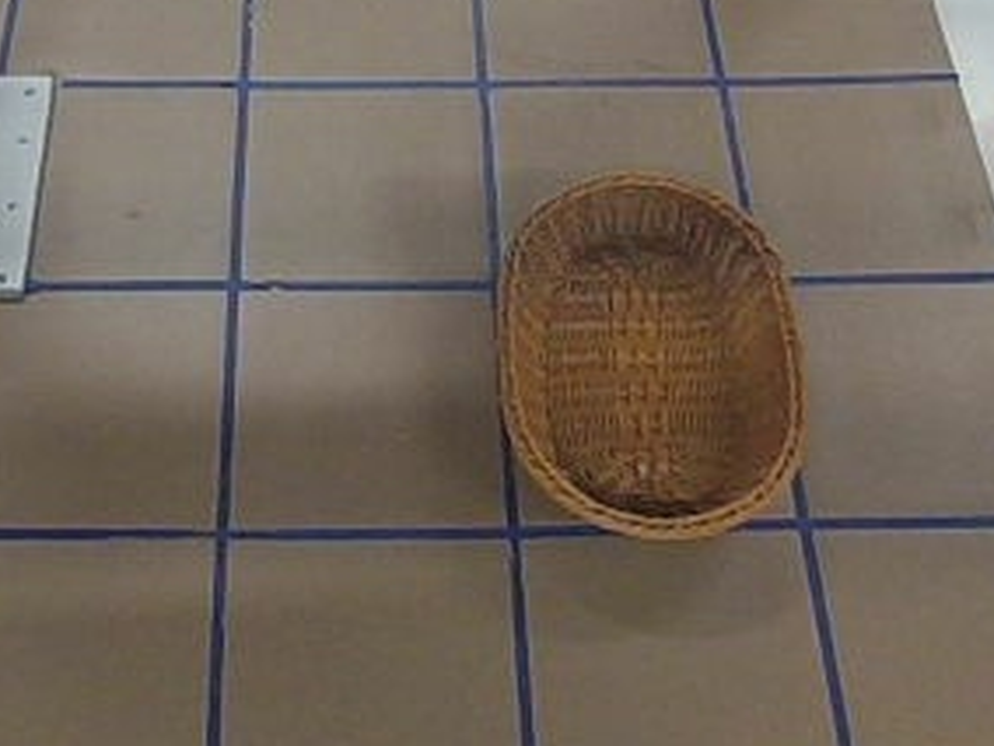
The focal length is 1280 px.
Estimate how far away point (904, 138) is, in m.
1.258
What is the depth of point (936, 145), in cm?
125.8
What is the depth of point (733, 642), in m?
1.016
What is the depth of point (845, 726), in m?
0.981
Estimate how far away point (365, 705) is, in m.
0.996
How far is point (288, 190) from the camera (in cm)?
123.6
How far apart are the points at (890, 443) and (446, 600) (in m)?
0.407
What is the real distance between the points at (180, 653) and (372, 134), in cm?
54.1
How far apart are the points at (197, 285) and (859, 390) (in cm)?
59.6
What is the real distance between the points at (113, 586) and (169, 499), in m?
0.087
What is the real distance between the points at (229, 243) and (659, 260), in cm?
39.9
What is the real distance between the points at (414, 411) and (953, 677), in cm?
47.6
